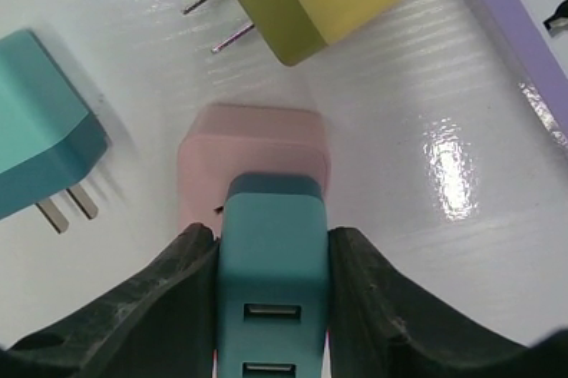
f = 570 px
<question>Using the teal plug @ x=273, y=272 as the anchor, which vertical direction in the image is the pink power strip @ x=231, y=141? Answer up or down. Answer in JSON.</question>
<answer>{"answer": "up"}</answer>
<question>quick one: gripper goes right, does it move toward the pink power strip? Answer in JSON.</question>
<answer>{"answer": false}</answer>
